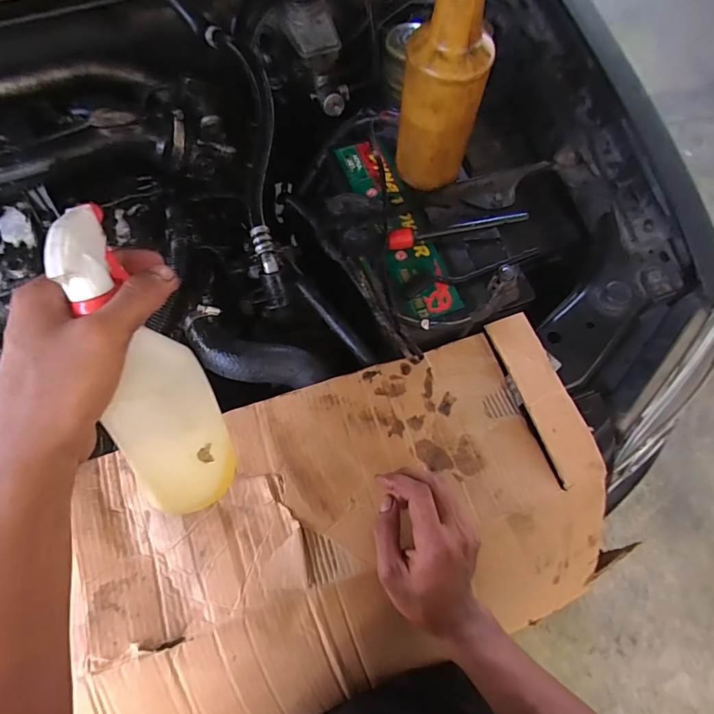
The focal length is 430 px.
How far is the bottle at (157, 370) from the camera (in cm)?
28.7
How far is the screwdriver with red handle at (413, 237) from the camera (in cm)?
52.2
